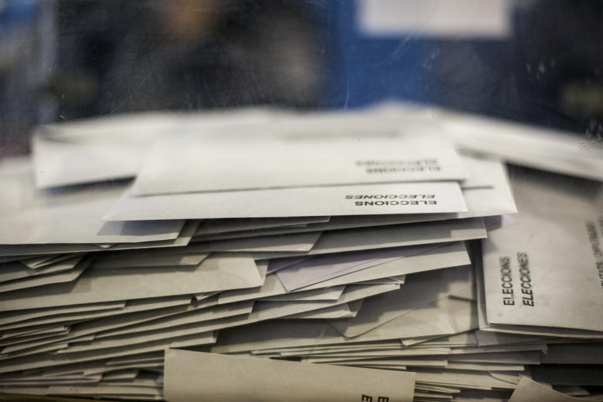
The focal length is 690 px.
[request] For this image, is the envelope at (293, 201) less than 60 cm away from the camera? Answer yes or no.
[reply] Yes.
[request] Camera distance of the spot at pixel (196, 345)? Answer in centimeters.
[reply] 31.8 cm.
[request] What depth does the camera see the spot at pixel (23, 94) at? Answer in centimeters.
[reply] 33.2 cm.
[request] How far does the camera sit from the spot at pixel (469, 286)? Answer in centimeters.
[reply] 32.9 cm.
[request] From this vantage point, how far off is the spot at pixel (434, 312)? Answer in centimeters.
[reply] 32.3 cm.
